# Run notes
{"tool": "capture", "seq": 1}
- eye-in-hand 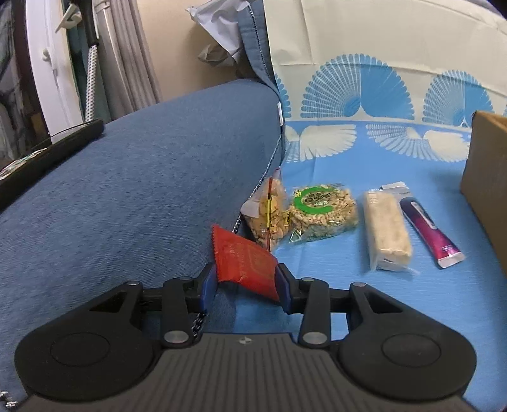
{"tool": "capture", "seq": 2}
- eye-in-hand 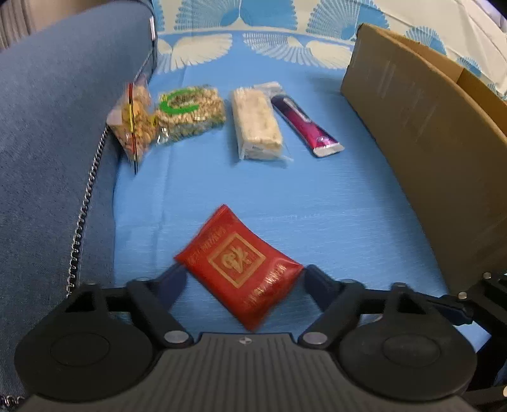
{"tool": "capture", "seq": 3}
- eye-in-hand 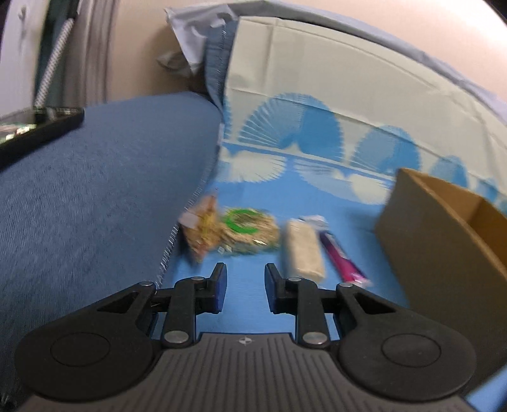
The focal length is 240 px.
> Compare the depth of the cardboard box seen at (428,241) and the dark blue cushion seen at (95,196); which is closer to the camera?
the dark blue cushion
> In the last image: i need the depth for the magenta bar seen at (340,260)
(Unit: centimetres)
29.3 centimeters
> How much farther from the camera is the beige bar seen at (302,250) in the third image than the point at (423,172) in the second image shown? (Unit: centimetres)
8.9 centimeters
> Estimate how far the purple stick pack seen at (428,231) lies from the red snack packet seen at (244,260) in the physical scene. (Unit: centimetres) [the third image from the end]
20.2 centimeters
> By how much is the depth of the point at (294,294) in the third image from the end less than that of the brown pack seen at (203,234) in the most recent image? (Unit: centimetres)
15.3 centimeters
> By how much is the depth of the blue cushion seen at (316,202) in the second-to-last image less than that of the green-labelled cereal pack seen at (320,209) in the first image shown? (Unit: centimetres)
4.9 centimeters
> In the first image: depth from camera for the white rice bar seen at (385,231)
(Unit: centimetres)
19.6 centimeters
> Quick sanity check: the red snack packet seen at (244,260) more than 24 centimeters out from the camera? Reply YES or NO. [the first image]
NO
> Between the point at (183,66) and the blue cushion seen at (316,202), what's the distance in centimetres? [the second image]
35.3 centimeters
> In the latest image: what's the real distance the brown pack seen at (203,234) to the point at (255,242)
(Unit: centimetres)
6.9 centimeters
